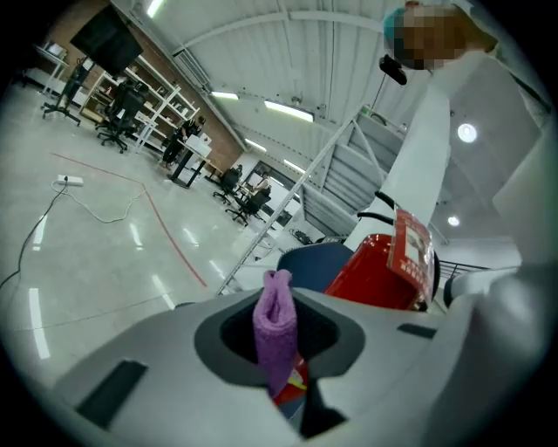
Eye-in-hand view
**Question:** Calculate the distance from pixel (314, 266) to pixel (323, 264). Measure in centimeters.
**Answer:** 3.3

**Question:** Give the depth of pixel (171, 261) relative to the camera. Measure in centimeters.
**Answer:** 81.7

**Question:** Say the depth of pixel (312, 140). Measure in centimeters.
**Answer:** 308.5

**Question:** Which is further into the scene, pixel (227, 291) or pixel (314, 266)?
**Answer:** pixel (227, 291)

